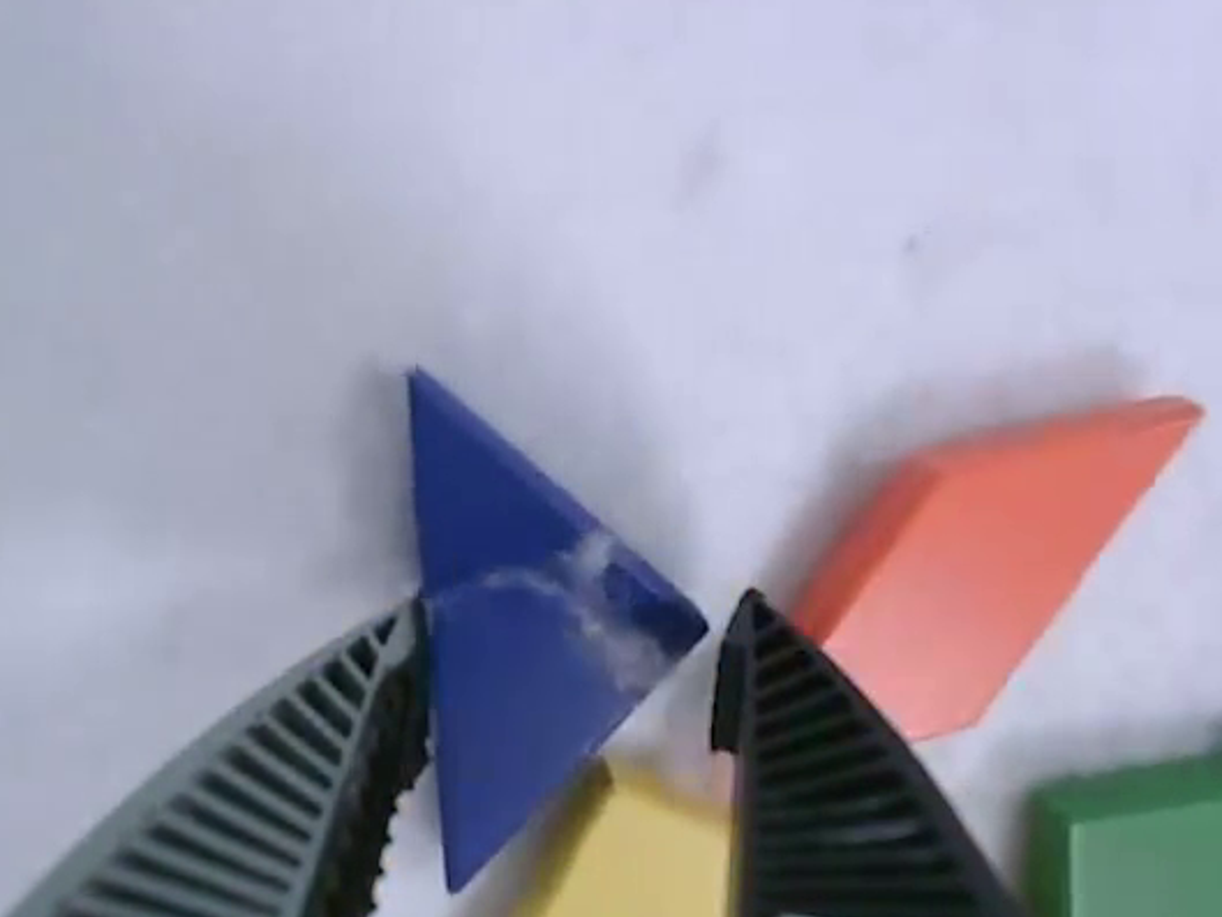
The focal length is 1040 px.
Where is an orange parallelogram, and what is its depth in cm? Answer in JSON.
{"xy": [975, 553], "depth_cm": 12.3}
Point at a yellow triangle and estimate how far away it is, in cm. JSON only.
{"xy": [620, 901], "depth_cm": 13.1}
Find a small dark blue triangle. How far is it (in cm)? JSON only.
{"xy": [523, 636], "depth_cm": 11.9}
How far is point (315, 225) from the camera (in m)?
0.121
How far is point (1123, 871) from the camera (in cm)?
13.5
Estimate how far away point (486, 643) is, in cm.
11.9
